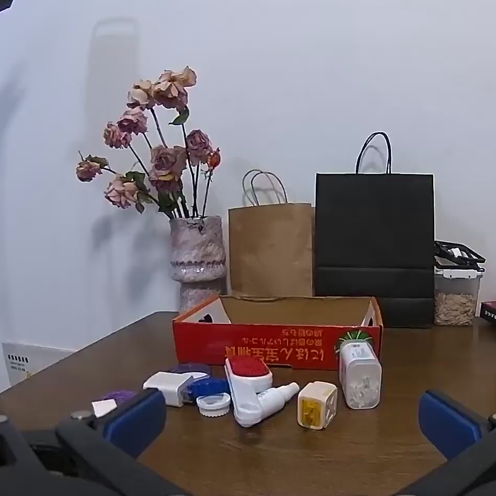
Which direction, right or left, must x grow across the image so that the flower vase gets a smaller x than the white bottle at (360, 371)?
right
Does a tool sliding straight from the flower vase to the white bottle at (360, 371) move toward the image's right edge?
yes
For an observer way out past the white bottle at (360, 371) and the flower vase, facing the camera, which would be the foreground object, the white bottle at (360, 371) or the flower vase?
the flower vase
